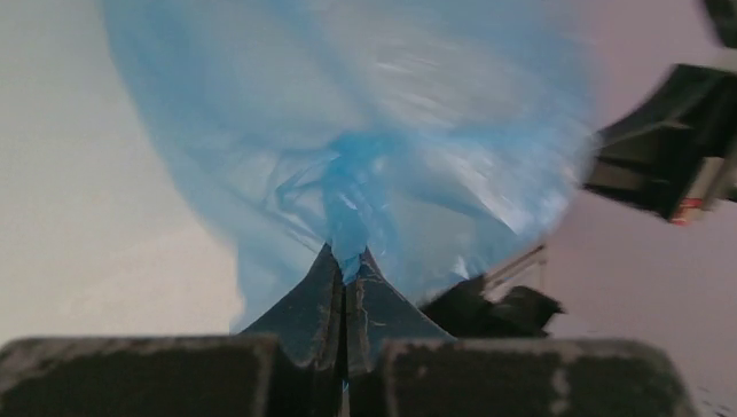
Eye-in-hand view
If you measured from the camera, how much farther would the spot at pixel (603, 87) be than the spot at pixel (173, 283)?
(A) 22.7 cm
(B) 36.6 cm
B
If you measured from the camera, how much farther would the spot at pixel (500, 331) be than the spot at pixel (39, 94)?
(A) 14.1 cm
(B) 26.9 cm
B
If you measured from the camera, how much farther would the spot at pixel (621, 14) be than the spot at pixel (227, 196)?
(A) 21.7 cm
(B) 31.0 cm
(C) 15.2 cm
B
What depth would a depth sensor at the camera report for the spot at pixel (164, 228)?
(A) 65.2 cm
(B) 39.0 cm
B
Give the 3D distance separating the spot at pixel (227, 196) and the spot at pixel (173, 283).
(A) 12.4 cm
(B) 8.4 cm
(C) 3.8 cm
(D) 5.6 cm
B
